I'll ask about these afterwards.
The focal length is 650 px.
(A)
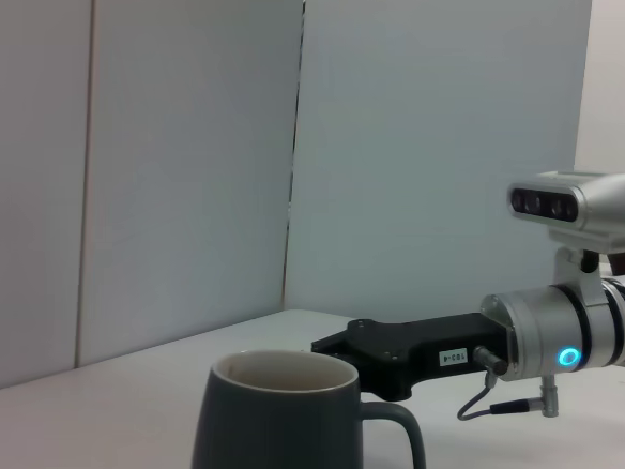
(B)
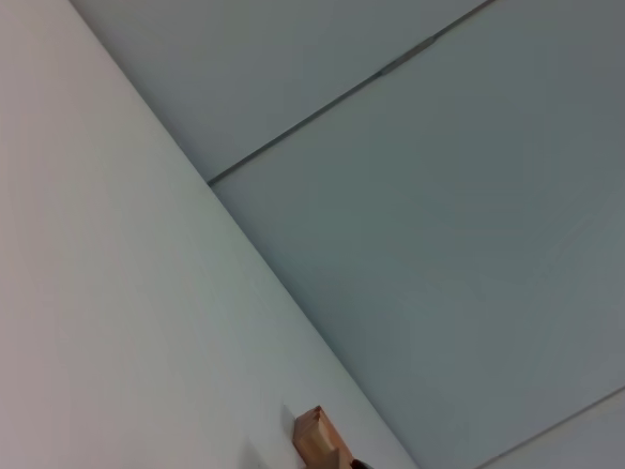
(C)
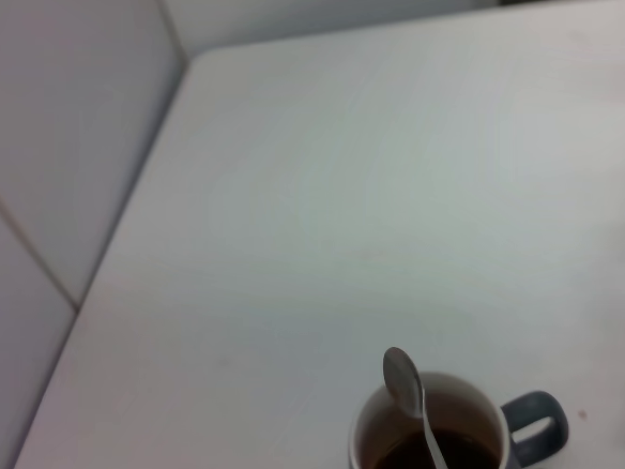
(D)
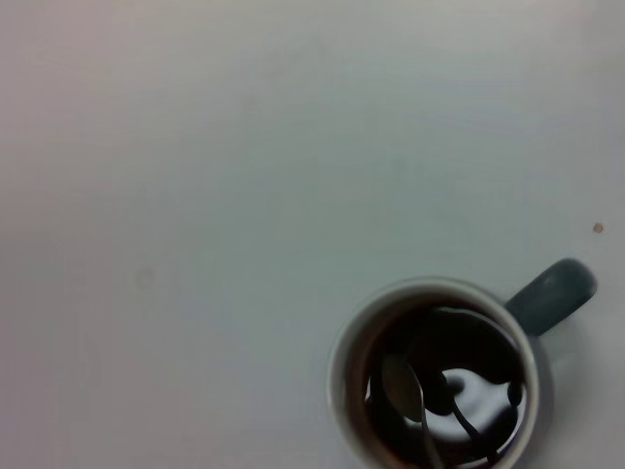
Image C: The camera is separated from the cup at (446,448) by 39 centimeters.
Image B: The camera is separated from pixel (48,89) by 30 centimeters.
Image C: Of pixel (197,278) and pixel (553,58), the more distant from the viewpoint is pixel (553,58).
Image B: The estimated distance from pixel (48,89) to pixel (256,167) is 23 centimeters.
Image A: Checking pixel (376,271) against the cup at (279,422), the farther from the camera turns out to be pixel (376,271).
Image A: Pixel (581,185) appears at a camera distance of 39 centimeters.
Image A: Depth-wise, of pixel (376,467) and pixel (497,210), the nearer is pixel (376,467).
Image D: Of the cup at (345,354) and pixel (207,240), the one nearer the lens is the cup at (345,354).
